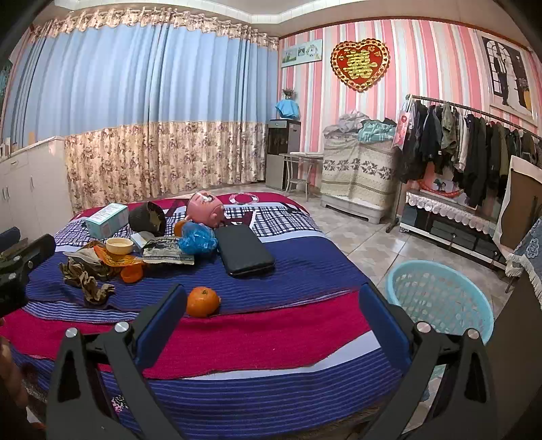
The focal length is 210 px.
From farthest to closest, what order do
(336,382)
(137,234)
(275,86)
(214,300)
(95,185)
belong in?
(275,86) → (95,185) → (137,234) → (214,300) → (336,382)

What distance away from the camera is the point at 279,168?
2.86 metres

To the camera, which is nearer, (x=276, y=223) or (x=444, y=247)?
(x=276, y=223)

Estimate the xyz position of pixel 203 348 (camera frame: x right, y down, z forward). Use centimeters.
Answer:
(-7.4, 13.6, 18.7)

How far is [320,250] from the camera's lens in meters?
0.39

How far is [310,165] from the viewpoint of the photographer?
2.64m

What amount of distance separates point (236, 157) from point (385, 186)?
79.03 inches

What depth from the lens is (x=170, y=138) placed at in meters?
2.14

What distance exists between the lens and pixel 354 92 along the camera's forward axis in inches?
81.48

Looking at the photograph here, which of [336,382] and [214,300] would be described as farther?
[214,300]

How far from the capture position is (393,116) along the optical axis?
6.016ft

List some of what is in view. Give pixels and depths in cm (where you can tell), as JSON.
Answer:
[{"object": "blue plastic bag", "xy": [196, 240], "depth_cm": 32.9}, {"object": "clothes rack", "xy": [474, 149]}, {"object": "orange fruit", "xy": [202, 302], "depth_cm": 22.9}, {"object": "light blue basket", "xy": [440, 301], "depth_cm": 33.8}, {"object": "dark snack packet", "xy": [168, 252], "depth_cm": 31.2}]

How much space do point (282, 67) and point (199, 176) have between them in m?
2.19

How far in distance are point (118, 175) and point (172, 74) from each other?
4.399 feet

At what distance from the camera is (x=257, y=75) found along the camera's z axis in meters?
2.54

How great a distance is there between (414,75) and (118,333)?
271.6cm

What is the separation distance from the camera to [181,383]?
5.55 inches

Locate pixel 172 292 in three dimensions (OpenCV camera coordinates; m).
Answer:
(-0.049, 0.035, 0.091)
